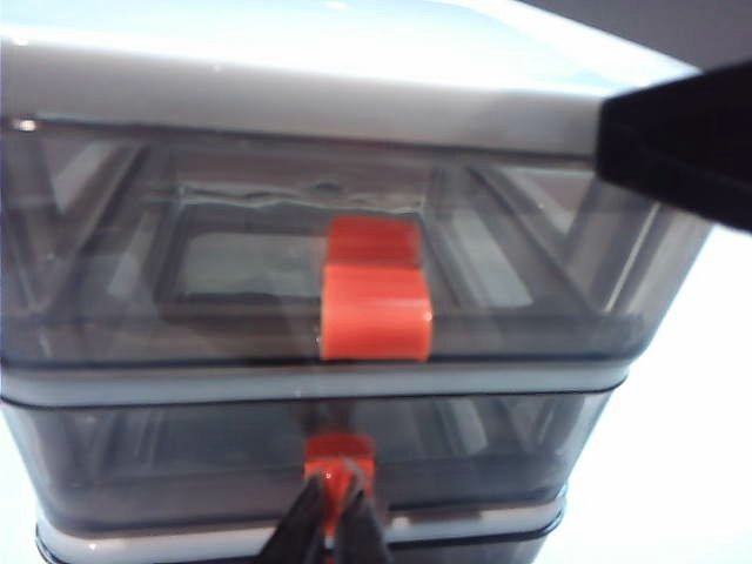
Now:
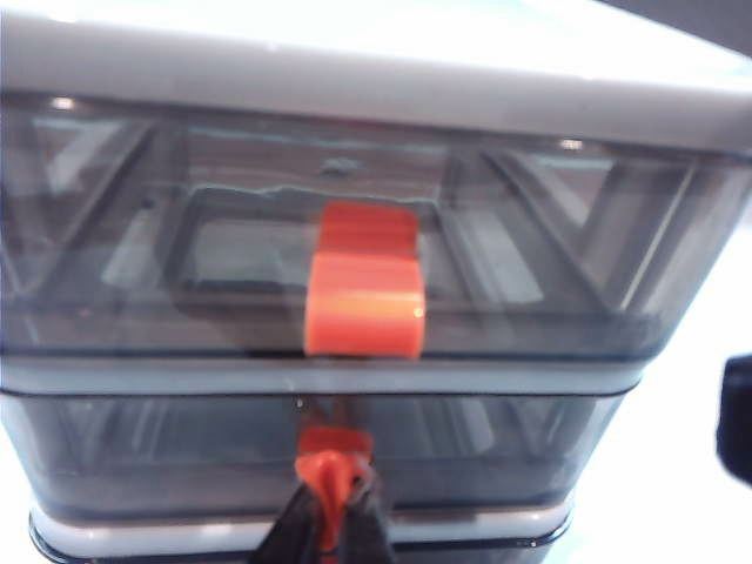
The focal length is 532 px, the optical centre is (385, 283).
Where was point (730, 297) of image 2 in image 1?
[700, 300]
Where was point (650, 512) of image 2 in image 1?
[608, 482]
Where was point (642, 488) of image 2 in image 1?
[602, 462]
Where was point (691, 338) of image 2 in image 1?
[660, 336]
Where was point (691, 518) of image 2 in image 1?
[646, 488]
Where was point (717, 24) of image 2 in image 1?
[692, 47]
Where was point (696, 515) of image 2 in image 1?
[651, 486]
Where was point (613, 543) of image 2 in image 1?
[573, 507]
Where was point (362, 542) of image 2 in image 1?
on the gripper
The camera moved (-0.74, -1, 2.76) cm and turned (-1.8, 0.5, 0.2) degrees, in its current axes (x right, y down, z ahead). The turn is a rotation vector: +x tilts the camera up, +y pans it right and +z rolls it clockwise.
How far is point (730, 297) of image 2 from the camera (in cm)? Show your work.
In image 1: (700, 300)
Lens distortion: small
Without the rotation = (700, 300) rotated by (1.8, -0.5, -0.2) degrees = (694, 282)
Shift in x = 694 - 730 = -36 px
Pixels from centre = 694 - 385 = 309 px
Depth = (focal length * move right - pixels from centre * move ahead) / shift = (532 * (-0.74) - 309 * 2.76) / (-36) = (-393.68 - 852.84) / (-36) = -1246.52 / (-36) = 34.6 cm
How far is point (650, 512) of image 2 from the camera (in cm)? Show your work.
In image 1: (608, 482)
Lens distortion: small
Without the rotation = (608, 482) rotated by (1.8, -0.5, -0.2) degrees = (601, 462)
Shift in y = 462 - 512 = -50 px
Pixels from centre = 462 - 283 = 179 px
Depth = (focal length * move down - pixels from centre * move ahead) / shift = (532 * (-1) - 179 * 2.76) / (-50) = (-532 - 494.04) / (-50) = -1026.04 / (-50) = 20.5 cm
